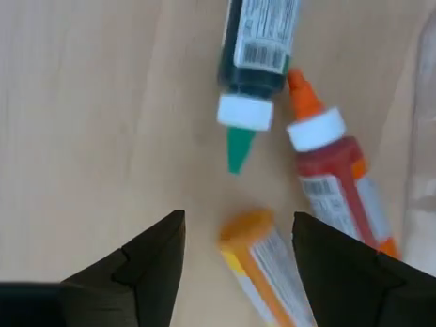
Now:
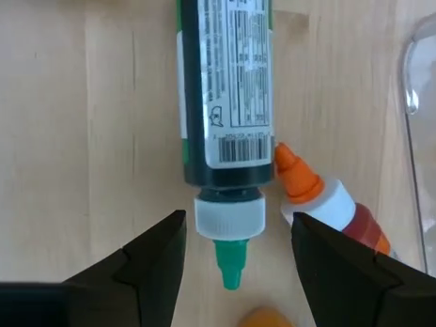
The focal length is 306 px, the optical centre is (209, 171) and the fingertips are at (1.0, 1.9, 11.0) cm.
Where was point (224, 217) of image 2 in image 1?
[239, 108]
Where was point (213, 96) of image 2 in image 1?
[249, 11]
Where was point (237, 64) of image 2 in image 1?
out of view
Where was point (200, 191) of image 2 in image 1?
[227, 89]
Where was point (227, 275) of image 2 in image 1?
[234, 159]
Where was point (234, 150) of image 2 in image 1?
[255, 55]
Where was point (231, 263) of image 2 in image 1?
[238, 147]
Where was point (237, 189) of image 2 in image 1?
[252, 86]
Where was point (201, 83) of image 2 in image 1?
[242, 0]
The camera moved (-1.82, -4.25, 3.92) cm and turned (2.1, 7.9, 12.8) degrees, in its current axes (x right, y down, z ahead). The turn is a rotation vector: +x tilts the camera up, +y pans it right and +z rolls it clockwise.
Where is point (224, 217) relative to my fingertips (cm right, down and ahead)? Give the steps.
In image 1: (239, 108)
Lens distortion: small
Corrected for the turn = (239, 108) rotated by (-2.1, -7.9, -12.8) degrees = (184, 119)
Disparity in y = 119 - 217 = -98 px
Pixels from centre = 119 - 171 = -52 px
Depth = (focal length * move down - pixels from centre * move ahead) / disparity = (306 * (-4.25) - (-52) * 3.92) / (-98) = (-1300.5 - (-203.84)) / (-98) = -1096.66 / (-98) = 11.2 cm
Right of the camera = (x - centre x) * depth / focal length = (224 - 209) * 11.2 / 306 = 0.5 cm
Down from the camera = (y - centre y) * depth / focal length = (217 - 171) * 11.2 / 306 = 1.7 cm
From the fingertips = (right, down, depth) - fingertips = (0.5, 1.7, 11.2) - (1.0, 1.9, 11.0) = (-0.5, -0.2, 0.2) cm
Between the fingers? yes
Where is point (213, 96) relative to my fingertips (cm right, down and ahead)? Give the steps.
In image 1: (249, 11)
Lens distortion: small
Corrected for the turn = (249, 11) rotated by (-2.1, -7.9, -12.8) degrees = (172, 25)
Disparity in y = 25 - 96 = -71 px
Pixels from centre = 25 - 171 = -146 px
Depth = (focal length * move down - pixels from centre * move ahead) / disparity = (306 * (-4.25) - (-146) * 3.92) / (-71) = (-1300.5 - (-572.32)) / (-71) = -728.18 / (-71) = 10.3 cm
Right of the camera = (x - centre x) * depth / focal length = (213 - 209) * 10.3 / 306 = 0.1 cm
Down from the camera = (y - centre y) * depth / focal length = (96 - 171) * 10.3 / 306 = -2.5 cm
From the fingertips = (right, down, depth) - fingertips = (0.1, -2.5, 10.3) - (1.0, 1.9, 11.0) = (-0.9, -4.4, -0.7) cm
Between the fingers? no
